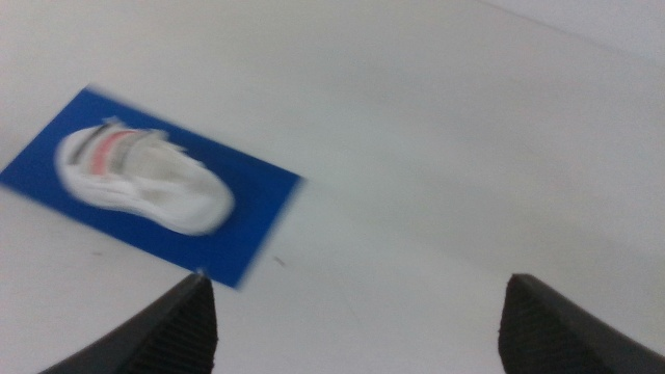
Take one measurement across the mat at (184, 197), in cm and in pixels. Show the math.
Real span ≈ 19.9 cm
Edge pixels: (36, 136), (267, 232)
Span in the image = √((267 − 36)² + (232 − 136)²) = 250 px
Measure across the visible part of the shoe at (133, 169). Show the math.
Real span ≈ 12.8 cm
Edge pixels: (59, 146), (234, 202)
Span in the image = √((234 − 59)² + (202 − 146)²) = 184 px
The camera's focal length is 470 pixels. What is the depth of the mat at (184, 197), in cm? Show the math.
Depth = focal length × real span ÷ span in the image = 470 × 19.9 ÷ 250 = 37.4 cm
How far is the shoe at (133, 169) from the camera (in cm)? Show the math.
Depth = focal length × real span ÷ span in the image = 470 × 12.8 ÷ 184 = 32.7 cm
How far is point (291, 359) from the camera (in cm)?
29.6
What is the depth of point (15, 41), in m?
0.422
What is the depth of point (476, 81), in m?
0.449
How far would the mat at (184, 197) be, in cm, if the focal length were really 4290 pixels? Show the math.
Depth = focal length × real span ÷ span in the image = 4290 × 19.9 ÷ 250 = 341.5 cm
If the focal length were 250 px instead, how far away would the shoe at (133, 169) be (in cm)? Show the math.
Depth = focal length × real span ÷ span in the image = 250 × 12.8 ÷ 184 = 17.4 cm
